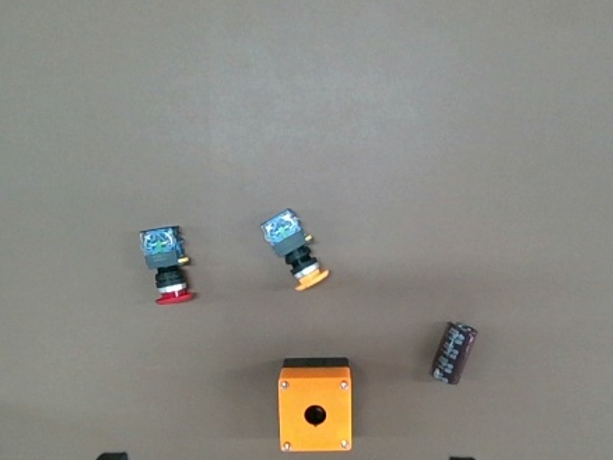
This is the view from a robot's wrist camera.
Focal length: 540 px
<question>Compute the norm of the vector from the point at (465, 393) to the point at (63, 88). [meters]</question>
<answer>about 0.532 m</answer>
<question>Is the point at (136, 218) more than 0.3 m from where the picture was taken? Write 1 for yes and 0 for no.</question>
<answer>1</answer>
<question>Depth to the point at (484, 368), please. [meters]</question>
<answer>about 0.582 m</answer>
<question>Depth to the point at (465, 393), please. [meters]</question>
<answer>about 0.586 m</answer>
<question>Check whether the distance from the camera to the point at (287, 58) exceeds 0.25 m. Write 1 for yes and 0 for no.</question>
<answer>1</answer>
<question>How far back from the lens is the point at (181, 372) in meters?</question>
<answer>about 0.595 m</answer>
